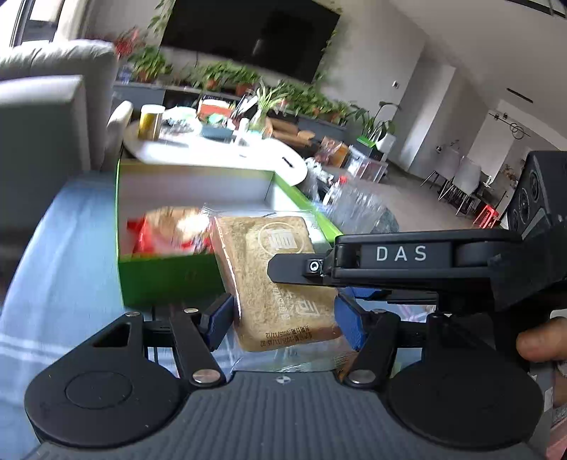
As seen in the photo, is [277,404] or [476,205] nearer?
[277,404]

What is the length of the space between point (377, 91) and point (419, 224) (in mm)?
1802

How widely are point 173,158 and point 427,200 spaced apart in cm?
364.4

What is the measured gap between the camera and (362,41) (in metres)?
2.360

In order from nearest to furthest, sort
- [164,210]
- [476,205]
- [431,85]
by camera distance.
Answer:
[164,210]
[431,85]
[476,205]

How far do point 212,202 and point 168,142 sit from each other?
0.576 metres

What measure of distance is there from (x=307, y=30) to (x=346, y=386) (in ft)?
9.605

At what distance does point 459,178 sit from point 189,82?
3.904m

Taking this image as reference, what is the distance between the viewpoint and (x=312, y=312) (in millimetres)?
140

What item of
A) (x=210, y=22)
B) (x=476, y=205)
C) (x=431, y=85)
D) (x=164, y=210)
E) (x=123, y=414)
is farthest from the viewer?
(x=476, y=205)

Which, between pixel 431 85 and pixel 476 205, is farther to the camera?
pixel 476 205

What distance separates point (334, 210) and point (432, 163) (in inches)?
188.37

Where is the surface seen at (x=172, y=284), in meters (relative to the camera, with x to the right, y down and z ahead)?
(-0.108, 0.046, 0.240)

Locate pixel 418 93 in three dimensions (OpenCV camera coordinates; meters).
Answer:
(2.149, -2.290, 3.391)

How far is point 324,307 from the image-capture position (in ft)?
0.470

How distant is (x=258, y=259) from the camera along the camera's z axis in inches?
5.86

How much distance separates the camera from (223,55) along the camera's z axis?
199.7 centimetres

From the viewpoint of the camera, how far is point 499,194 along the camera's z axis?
3.899 meters

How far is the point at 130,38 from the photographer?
1446 mm

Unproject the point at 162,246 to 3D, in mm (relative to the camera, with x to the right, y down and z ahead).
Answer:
(-120, 10, 245)

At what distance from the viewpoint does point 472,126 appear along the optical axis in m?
3.996

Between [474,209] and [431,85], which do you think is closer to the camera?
[431,85]

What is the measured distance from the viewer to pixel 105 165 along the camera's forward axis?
61.7 centimetres
